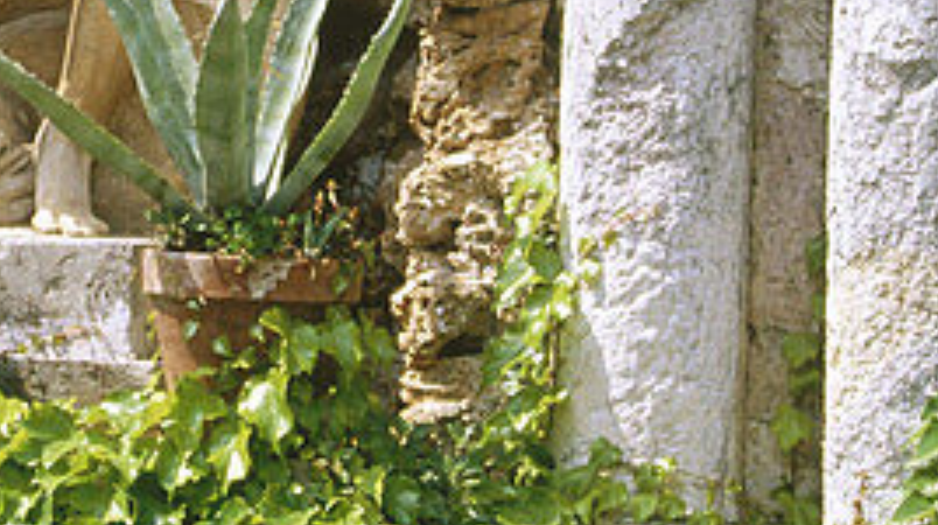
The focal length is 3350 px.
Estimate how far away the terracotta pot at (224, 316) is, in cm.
408.6
